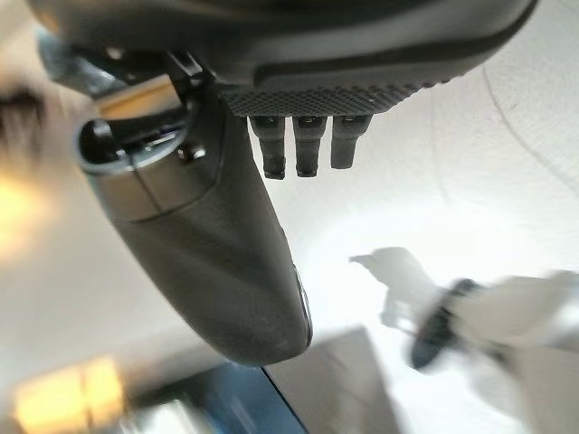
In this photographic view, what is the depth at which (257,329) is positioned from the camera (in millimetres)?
80

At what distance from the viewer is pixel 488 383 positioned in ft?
0.839

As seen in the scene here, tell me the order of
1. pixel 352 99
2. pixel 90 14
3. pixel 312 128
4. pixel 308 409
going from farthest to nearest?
pixel 308 409 → pixel 312 128 → pixel 352 99 → pixel 90 14

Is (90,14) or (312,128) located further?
(312,128)

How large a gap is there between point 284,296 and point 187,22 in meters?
0.064

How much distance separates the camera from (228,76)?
4.7 cm

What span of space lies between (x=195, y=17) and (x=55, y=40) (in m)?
0.021

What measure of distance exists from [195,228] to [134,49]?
3.1 centimetres

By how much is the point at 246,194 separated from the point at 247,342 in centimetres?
4.8

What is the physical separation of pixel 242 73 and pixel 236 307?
55 mm

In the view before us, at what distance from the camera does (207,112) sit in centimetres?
4.9

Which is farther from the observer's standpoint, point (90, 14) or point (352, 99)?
point (352, 99)

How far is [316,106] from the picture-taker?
0.064 metres

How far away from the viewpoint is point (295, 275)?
3.45 inches

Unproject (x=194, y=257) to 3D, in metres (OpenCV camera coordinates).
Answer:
(-0.021, 0.007, 0.061)

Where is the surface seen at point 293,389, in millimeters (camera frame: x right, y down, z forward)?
(4, 141, 236)

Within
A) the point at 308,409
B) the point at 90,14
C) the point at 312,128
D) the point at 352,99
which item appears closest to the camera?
the point at 90,14

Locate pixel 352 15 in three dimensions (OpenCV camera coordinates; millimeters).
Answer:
(9, -31, 40)

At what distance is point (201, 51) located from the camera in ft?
0.141

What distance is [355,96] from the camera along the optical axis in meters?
0.061

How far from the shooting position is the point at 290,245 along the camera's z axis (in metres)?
0.397

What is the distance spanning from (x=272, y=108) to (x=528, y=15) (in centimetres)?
4.9

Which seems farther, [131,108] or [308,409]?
[308,409]
